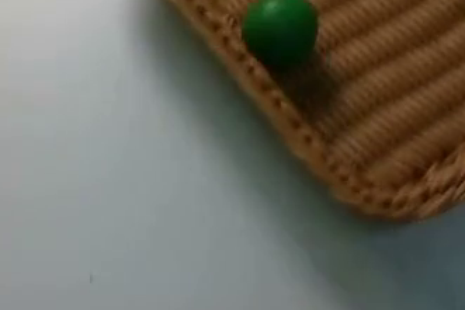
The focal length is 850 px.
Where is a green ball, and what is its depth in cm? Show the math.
Location: (280, 27)
Endpoints: (242, 29), (316, 29)
Apparent size = 316 − 242 = 74 px
Actual size ≈ 4.1 cm
Depth = focal length × actual size ÷ apparent size = 850 × 4.1 ÷ 74 = 47.1 cm
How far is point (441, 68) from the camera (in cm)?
49.2
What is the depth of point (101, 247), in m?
0.460
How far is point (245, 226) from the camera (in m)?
0.465
